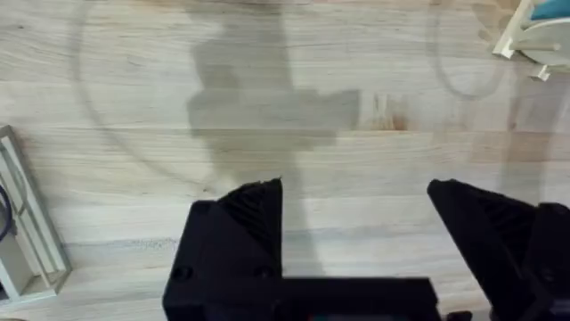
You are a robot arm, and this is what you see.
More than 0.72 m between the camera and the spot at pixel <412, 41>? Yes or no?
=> No
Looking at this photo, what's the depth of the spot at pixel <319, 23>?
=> It's about 0.349 m away.
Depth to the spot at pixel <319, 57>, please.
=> Maybe 0.361 m.
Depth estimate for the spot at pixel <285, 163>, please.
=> 0.398 m, roughly.
